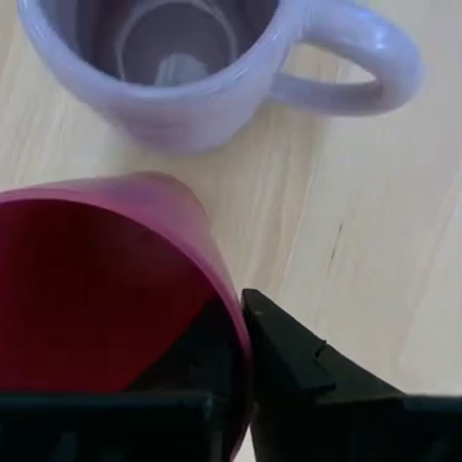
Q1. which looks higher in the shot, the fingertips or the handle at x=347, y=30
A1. the handle at x=347, y=30

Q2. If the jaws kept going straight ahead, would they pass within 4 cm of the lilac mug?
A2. no

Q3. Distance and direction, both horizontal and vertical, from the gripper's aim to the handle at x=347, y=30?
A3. right: 3.2 cm, up: 7.0 cm

